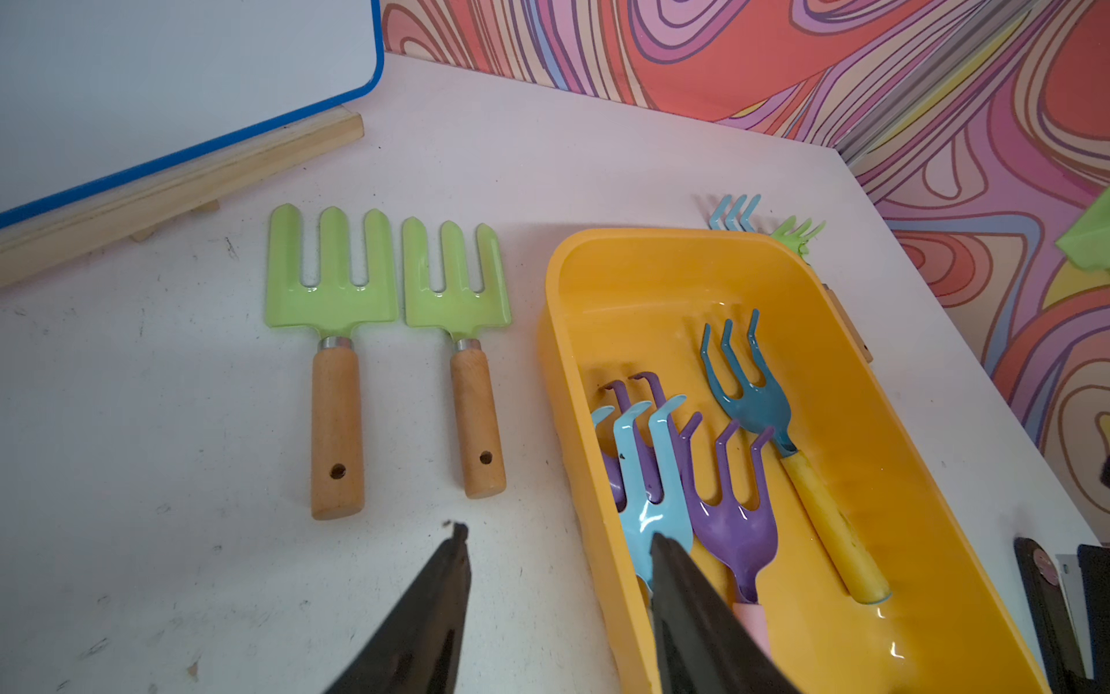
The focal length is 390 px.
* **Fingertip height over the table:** 132 mm
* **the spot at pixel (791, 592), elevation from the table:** 0 mm
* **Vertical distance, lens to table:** 233 mm
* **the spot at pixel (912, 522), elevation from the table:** 48 mm
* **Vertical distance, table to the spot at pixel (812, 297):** 61 mm
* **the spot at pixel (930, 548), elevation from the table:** 50 mm
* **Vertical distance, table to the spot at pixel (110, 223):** 37 mm
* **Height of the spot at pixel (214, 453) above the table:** 0 mm
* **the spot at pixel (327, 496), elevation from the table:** 26 mm
